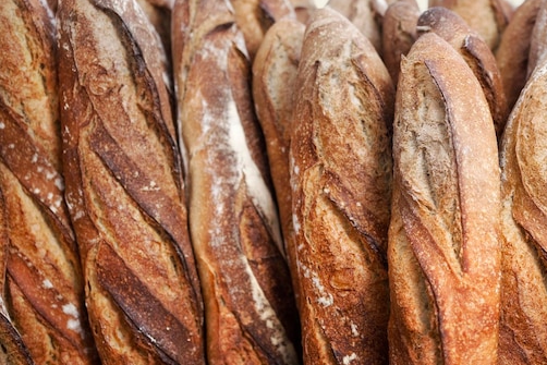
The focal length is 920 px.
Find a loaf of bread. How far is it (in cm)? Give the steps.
Position in the image: (278, 110)
Edges: (278, 21), (295, 293)
Span in pixels = sqrt((295 - 278)^2 + (293 - 21)^2) = 273 px
Physical span: about 21.0 cm
Depth = focal length * physical span / span in pixels = 920 * 21.0 / 273 = 70.8 cm
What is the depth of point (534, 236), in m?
0.634
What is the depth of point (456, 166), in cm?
60.8
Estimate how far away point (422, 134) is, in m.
0.621
